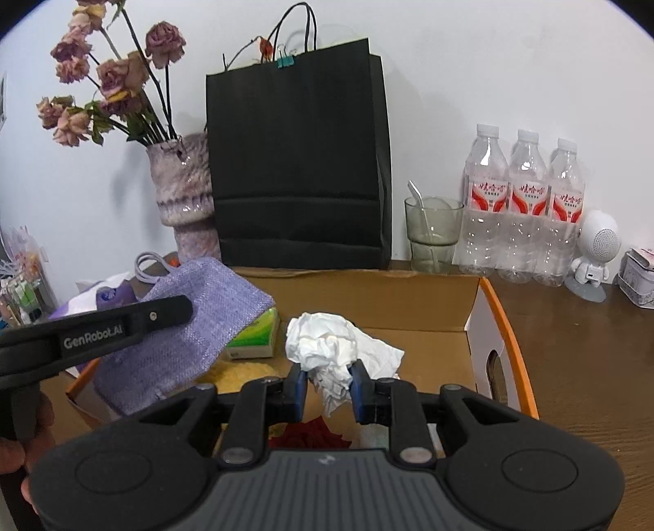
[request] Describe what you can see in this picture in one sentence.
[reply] My gripper is holding a crumpled white tissue over an open cardboard box of assorted items on a brown table, with a vase of flowers, a black paper bag, a glass and water bottles behind it.
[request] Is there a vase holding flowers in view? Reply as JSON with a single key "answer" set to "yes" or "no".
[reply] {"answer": "yes"}
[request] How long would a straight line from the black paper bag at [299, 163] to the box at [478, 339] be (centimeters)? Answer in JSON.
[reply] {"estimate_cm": 29.4}
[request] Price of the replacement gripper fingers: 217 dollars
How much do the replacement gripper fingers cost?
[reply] 217 dollars
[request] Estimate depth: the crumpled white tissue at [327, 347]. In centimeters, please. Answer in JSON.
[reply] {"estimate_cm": 13.0}
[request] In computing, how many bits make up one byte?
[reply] Eight bits
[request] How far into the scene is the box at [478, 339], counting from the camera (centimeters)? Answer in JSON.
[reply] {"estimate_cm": 26.1}
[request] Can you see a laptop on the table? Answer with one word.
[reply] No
